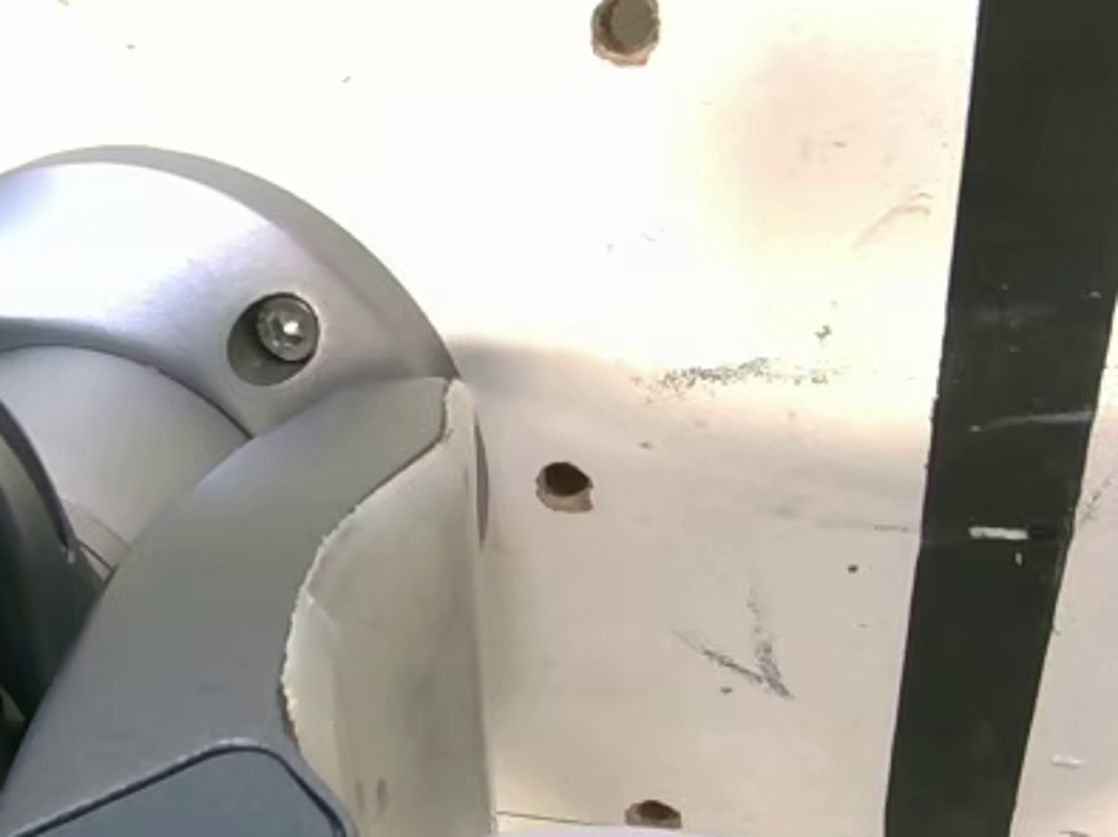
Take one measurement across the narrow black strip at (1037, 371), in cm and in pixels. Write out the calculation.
Actual span ≈ 2.0 cm
Endpoints: (942, 353), (1098, 383)
Apparent span = √((1098 − 942)² + (383 − 353)²) = 159 px
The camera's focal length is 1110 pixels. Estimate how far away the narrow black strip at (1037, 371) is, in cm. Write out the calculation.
Distance from the camera = focal length × actual span / apparent span = 1110 × 2.0 / 159 = 14.0 cm
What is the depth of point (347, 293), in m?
0.154
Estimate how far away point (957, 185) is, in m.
0.136
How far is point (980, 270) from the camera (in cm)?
14.1
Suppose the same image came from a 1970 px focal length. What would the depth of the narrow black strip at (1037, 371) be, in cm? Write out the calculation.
Distance from the camera = focal length × actual span / apparent span = 1970 × 2.0 / 159 = 24.8 cm
